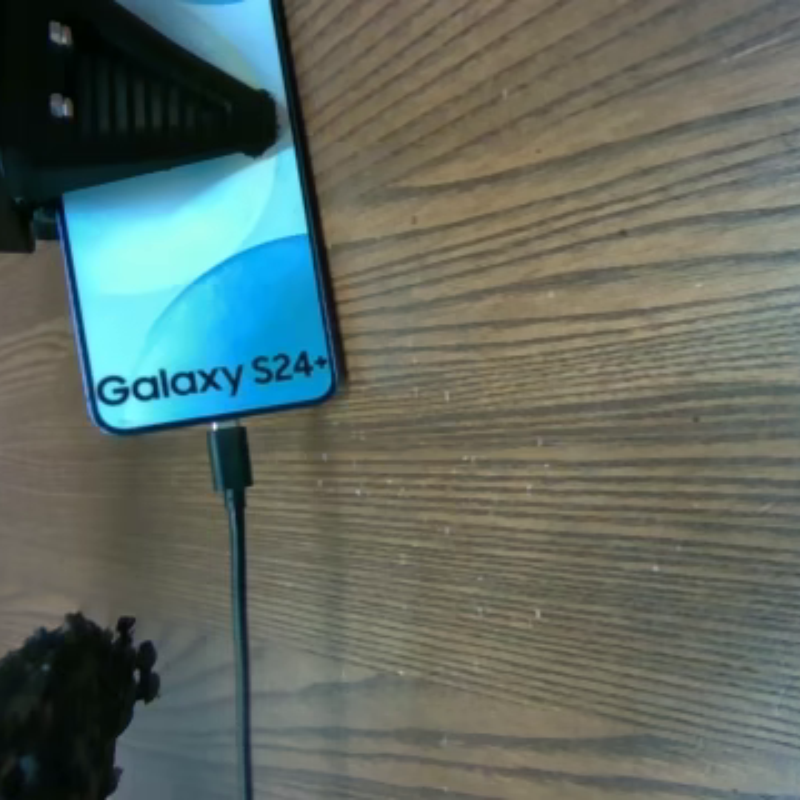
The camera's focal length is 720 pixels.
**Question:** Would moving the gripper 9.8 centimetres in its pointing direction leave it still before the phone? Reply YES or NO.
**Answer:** YES

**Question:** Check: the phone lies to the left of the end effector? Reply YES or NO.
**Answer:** YES

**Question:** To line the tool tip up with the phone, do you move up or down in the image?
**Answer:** To point right at the phone, the image-frame shift for the gripper is up.

